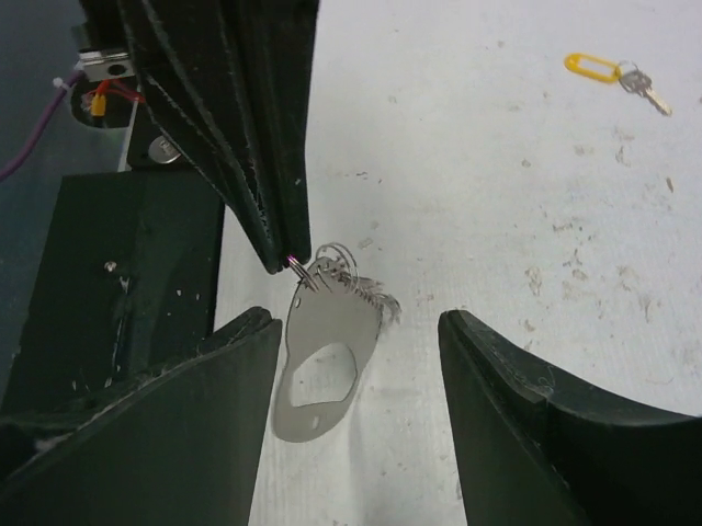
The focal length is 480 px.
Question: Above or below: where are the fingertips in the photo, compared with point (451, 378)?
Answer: Above.

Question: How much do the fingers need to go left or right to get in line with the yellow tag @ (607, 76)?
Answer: 21.5 centimeters right.

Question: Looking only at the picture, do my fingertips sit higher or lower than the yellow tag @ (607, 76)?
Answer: Lower.

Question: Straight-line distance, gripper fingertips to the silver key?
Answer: 39.5 centimeters.

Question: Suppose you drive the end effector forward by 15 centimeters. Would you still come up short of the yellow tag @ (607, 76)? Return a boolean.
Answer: True

